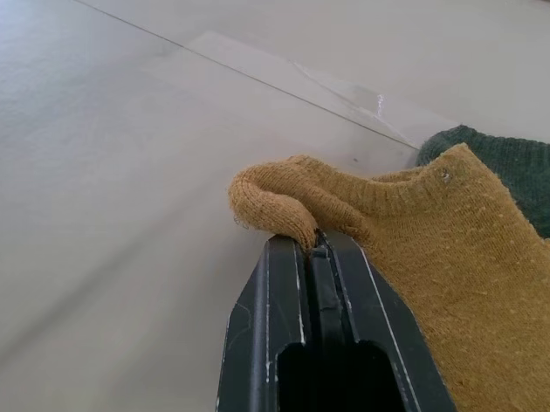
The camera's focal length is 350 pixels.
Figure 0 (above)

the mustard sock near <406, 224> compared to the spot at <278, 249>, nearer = The spot at <278, 249>.
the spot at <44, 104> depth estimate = 180 millimeters.
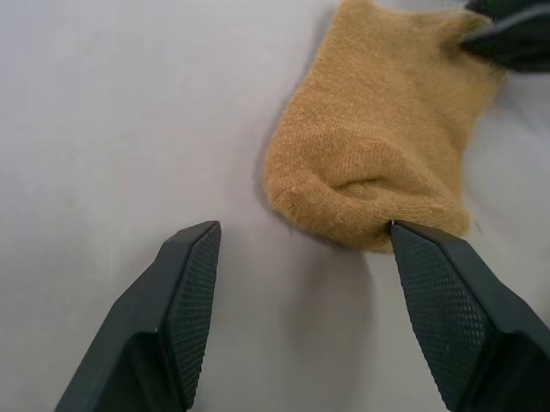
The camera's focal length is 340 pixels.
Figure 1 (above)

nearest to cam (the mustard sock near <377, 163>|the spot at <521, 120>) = The mustard sock near <377, 163>.
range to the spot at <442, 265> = 73 millimeters.
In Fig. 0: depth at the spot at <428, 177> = 104 millimeters.
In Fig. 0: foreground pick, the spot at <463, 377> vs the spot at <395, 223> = The spot at <463, 377>.
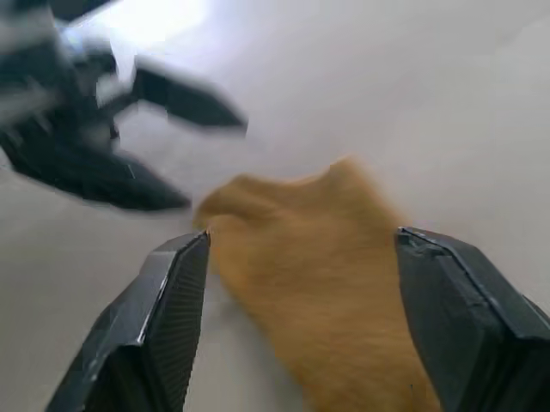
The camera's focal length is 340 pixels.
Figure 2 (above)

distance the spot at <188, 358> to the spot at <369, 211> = 115 millimeters.
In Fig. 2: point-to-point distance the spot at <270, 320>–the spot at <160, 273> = 83 millimeters.
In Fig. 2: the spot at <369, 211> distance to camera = 163 millimeters.
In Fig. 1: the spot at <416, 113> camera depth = 148 millimeters.
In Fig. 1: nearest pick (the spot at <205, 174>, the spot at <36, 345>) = The spot at <36, 345>.
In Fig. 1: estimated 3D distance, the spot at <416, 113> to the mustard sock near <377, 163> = 52 millimeters.
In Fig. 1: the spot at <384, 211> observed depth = 106 millimeters.
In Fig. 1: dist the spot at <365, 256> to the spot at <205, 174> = 60 millimeters.
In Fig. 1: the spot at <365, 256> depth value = 112 millimeters.
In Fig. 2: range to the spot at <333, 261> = 153 millimeters.
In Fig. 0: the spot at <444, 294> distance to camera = 93 millimeters.
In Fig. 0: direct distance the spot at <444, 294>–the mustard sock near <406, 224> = 23 millimeters.
